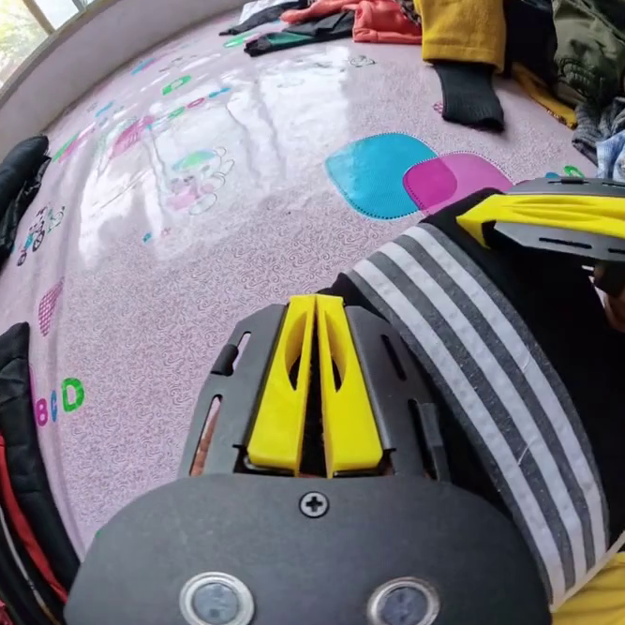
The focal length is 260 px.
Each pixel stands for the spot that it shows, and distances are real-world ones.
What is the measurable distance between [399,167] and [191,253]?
0.221 m

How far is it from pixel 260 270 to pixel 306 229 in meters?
0.054

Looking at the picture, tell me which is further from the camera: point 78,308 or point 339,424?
point 78,308

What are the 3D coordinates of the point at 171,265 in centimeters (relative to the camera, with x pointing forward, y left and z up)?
(23.4, 13.9, 4.5)

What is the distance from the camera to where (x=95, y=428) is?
0.189m

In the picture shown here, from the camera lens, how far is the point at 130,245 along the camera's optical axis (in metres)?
0.256

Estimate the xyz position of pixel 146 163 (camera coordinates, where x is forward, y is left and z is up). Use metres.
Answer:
(0.312, 0.250, 0.224)

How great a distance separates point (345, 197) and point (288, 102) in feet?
0.695

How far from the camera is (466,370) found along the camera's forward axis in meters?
0.112

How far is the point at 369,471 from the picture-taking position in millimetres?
62

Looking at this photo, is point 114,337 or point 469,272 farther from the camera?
point 114,337

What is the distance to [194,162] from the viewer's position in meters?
0.286

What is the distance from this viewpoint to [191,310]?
0.214 metres

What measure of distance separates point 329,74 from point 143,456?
1.787ft

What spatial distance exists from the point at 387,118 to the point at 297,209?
17.4 centimetres

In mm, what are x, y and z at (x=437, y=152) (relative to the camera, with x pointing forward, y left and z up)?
(229, -132, 168)

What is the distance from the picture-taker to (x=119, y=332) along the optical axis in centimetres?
22.0

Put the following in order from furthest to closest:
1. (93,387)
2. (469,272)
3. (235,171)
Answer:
(235,171), (93,387), (469,272)

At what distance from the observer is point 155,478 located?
170 mm

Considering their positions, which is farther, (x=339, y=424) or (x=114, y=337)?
(x=114, y=337)

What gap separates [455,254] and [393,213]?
10.1 cm

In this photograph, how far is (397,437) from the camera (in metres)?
0.067

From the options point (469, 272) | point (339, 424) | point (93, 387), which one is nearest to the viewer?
point (339, 424)
